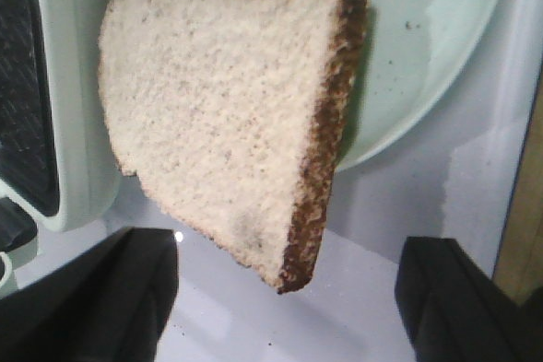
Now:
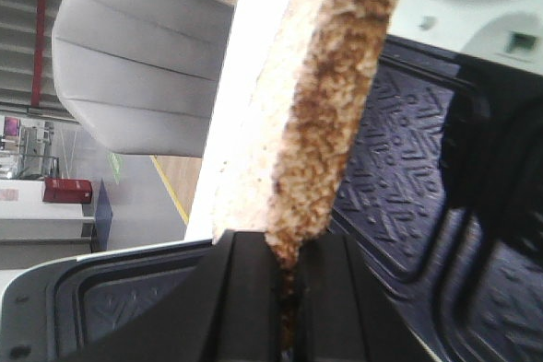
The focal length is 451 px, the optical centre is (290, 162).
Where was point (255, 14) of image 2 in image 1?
out of view
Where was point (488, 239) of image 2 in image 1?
out of view
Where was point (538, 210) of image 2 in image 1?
out of view
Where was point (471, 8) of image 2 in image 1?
out of view
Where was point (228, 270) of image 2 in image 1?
on the gripper
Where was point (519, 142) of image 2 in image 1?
out of view
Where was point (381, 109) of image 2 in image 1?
out of view
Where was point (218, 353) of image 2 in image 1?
on the gripper
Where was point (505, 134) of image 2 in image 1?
out of view
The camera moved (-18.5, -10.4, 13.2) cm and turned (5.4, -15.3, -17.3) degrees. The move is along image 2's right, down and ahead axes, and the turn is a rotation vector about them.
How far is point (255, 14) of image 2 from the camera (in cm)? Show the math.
Same point in image 1: out of view, so can't triangulate
Estimated depth ≈ 55.8 cm
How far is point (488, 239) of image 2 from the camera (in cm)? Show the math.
Same point in image 1: out of view, so can't triangulate
Estimated depth ≈ 20.9 cm
